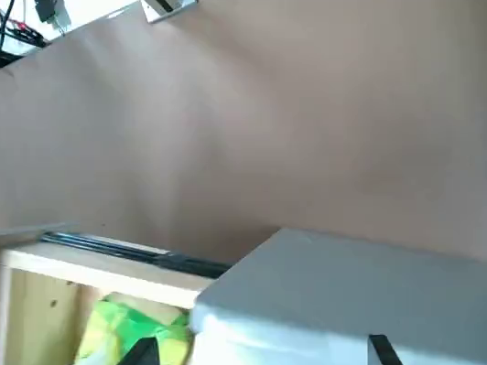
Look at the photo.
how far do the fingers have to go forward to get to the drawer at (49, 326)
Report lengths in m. 0.195
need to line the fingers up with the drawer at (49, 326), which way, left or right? left
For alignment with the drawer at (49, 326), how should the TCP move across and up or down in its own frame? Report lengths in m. 0.233 left, 0.082 down
